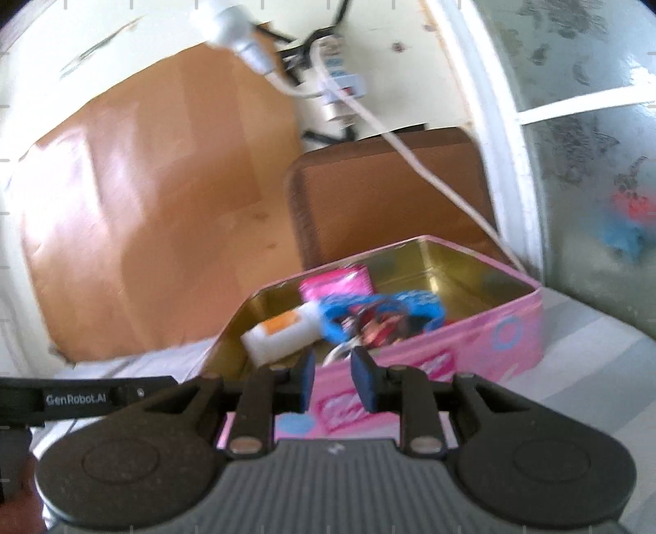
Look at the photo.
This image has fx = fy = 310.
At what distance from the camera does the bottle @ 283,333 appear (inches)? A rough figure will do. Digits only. 14
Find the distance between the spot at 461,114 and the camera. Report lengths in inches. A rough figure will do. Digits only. 19
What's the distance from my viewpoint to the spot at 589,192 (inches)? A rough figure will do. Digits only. 13
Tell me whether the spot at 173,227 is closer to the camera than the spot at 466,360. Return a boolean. false
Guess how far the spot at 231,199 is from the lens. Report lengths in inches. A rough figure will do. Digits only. 19
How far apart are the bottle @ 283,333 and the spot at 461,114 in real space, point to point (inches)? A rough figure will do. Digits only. 20
